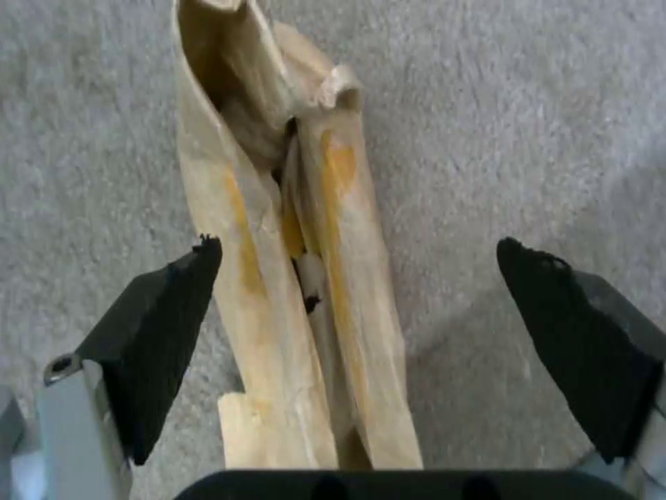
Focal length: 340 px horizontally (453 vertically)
Query: Tell me which of point (519,72) and point (646,286) sits nearer to the lens.
Result: Point (519,72)
Query: I wonder if point (122,226) is further away from the camera than point (553,303). True or false?
Result: True
Query: In three-dimensional space, how far apart are point (106,301) and point (646,286)?
Result: 29 cm
